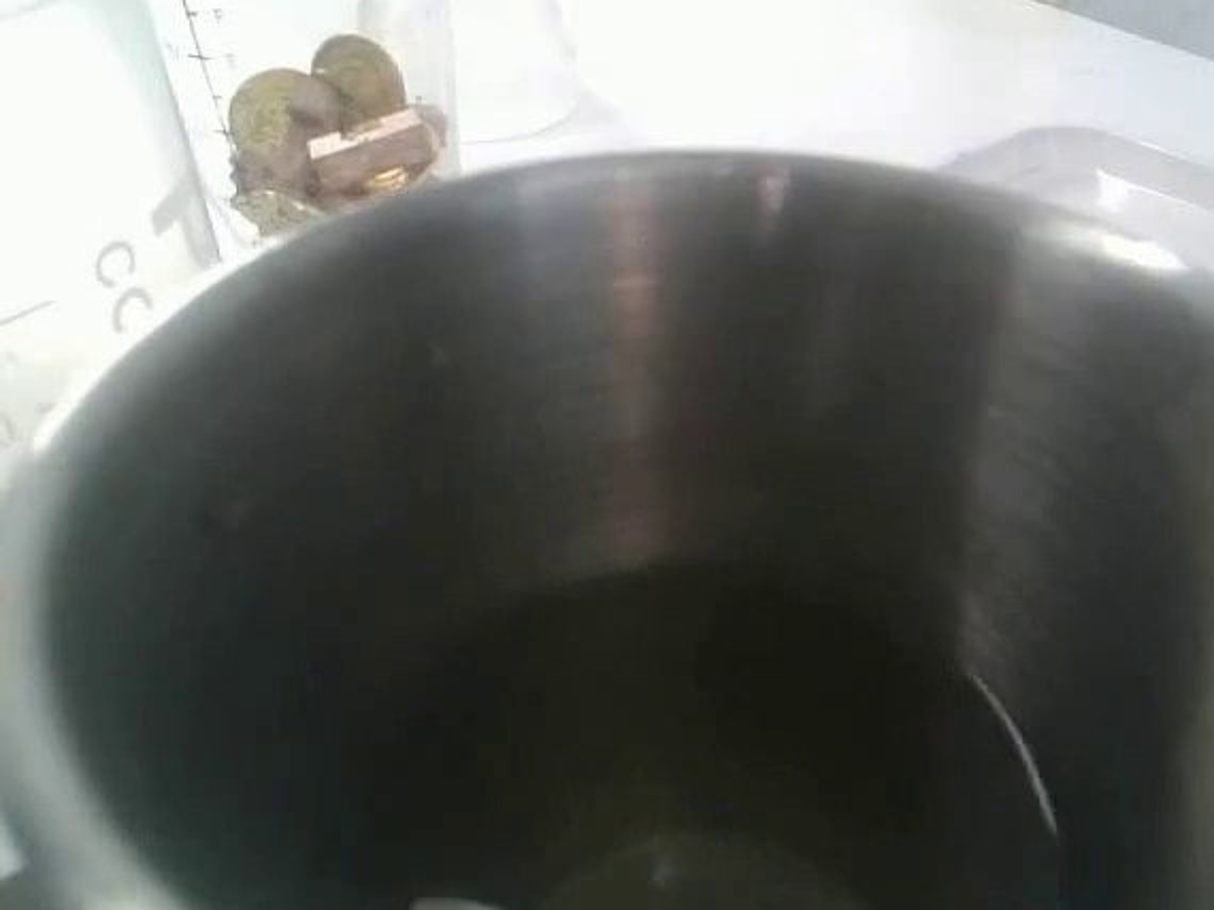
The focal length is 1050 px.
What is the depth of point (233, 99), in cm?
29.5
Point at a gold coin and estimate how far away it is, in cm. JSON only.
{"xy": [352, 62], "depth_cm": 30.7}
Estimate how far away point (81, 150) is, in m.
0.13
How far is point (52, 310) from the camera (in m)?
0.14
